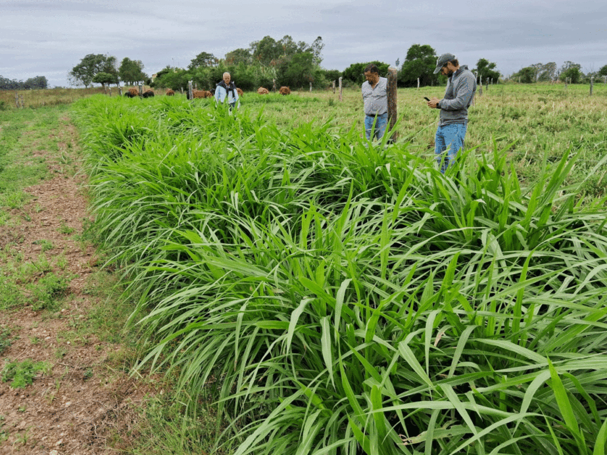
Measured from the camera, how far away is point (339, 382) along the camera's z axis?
5.15 feet

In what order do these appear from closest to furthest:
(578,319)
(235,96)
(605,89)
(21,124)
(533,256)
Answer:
(578,319), (533,256), (235,96), (21,124), (605,89)

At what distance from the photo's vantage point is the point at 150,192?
3.59 metres

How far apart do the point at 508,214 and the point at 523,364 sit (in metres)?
1.08

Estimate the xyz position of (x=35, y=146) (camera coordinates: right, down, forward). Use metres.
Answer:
(-6.45, -1.95, 10.28)

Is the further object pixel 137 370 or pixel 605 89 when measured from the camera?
pixel 605 89

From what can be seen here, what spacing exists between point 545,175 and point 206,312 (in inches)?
79.0

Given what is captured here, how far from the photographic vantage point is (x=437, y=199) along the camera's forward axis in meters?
2.43

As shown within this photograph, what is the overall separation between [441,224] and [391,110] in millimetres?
3908

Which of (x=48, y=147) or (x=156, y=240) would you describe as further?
(x=48, y=147)

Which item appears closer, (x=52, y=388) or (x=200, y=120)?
(x=52, y=388)

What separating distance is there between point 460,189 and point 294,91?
33.5 meters

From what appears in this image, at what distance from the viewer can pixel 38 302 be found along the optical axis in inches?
126

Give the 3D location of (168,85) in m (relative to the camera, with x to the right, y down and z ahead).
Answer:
(-13.74, -14.52, 43.15)

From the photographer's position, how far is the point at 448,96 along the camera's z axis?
16.2 feet

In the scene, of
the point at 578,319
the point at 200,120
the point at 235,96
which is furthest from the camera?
the point at 235,96

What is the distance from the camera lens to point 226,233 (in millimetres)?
2903

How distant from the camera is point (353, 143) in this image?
3.46m

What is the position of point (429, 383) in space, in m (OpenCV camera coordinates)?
(0.37, 0.46, 1.25)

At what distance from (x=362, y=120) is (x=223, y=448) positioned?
10.1 m

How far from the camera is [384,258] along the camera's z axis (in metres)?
1.82

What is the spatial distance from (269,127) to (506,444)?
384cm

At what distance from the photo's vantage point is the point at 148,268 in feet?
7.50
